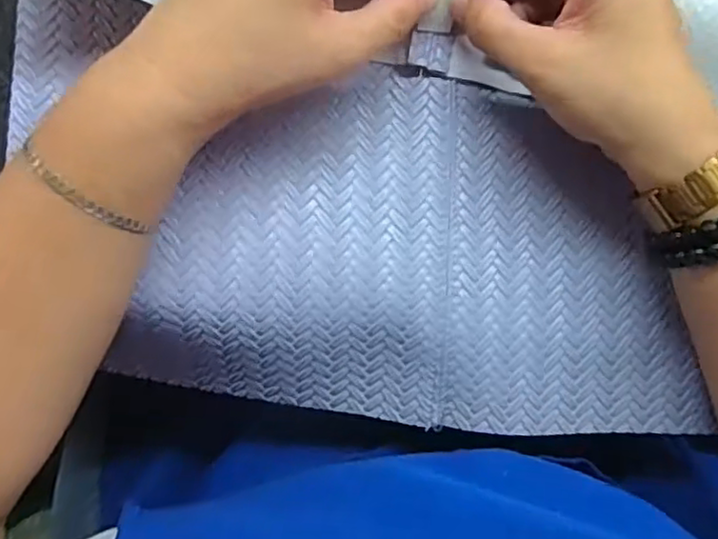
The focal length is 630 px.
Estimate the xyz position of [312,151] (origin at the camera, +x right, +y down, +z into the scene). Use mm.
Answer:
(-21, -55, 291)

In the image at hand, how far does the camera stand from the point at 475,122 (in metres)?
0.292

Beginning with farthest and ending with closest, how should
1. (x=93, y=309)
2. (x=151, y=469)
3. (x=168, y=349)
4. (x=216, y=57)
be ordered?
(x=151, y=469) → (x=168, y=349) → (x=93, y=309) → (x=216, y=57)

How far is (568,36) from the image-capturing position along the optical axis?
233 millimetres

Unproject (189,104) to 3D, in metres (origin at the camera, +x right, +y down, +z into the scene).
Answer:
(-0.063, -0.062, 0.233)

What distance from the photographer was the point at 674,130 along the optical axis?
0.232 meters

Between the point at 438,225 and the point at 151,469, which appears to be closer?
the point at 438,225

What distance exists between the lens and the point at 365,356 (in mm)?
306

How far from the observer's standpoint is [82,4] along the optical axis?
0.283 metres

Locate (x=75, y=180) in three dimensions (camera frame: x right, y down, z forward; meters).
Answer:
(-0.101, -0.032, 0.228)

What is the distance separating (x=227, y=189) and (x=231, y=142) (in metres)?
0.022

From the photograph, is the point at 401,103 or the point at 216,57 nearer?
the point at 216,57

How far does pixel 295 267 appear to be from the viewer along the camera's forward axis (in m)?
0.288

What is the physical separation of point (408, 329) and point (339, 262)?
0.148ft

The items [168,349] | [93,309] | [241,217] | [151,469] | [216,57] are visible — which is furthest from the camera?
[151,469]

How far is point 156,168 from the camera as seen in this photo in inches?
9.48

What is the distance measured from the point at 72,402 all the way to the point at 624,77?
25.7 centimetres

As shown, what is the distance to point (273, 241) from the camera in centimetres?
28.8

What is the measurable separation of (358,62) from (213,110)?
6.2cm

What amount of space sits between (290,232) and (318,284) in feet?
0.086

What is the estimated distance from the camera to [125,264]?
0.265m

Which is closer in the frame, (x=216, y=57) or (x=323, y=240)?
(x=216, y=57)

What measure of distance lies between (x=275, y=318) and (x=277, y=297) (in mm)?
10
